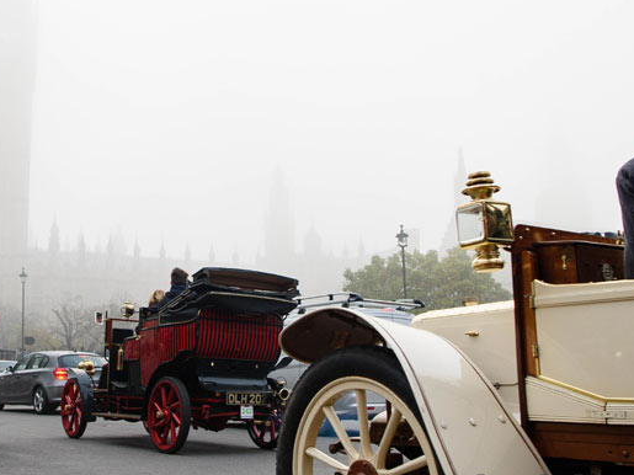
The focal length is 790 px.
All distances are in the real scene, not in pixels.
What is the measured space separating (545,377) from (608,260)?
0.53 m

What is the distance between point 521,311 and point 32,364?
673 inches

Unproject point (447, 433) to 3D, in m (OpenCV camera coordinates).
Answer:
(0.41, 0.63, 2.61)

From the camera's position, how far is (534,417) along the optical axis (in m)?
2.75

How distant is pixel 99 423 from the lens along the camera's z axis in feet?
47.8

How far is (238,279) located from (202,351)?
946 millimetres

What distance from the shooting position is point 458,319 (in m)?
3.19

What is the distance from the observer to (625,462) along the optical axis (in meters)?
2.53

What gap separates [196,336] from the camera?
9.13 metres

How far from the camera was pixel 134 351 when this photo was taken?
34.2 feet

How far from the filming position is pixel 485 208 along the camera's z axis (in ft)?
9.02

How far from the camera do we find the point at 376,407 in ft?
11.7

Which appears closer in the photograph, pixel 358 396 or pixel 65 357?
pixel 358 396

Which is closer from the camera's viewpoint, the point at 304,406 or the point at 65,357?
the point at 304,406

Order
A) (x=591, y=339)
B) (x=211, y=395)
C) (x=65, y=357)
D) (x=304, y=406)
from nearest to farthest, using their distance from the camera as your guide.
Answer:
(x=591, y=339)
(x=304, y=406)
(x=211, y=395)
(x=65, y=357)

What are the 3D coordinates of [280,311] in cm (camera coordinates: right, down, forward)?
(-47, 92, 982)

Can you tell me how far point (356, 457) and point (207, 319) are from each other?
6.34m

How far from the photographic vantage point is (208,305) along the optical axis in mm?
9198

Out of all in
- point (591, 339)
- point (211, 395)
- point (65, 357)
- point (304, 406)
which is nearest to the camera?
point (591, 339)

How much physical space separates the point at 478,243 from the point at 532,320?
1.10ft

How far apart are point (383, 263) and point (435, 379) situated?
5575 centimetres

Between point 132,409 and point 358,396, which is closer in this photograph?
point 358,396

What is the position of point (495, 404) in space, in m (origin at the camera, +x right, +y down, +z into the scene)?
(0.60, 0.56, 2.76)
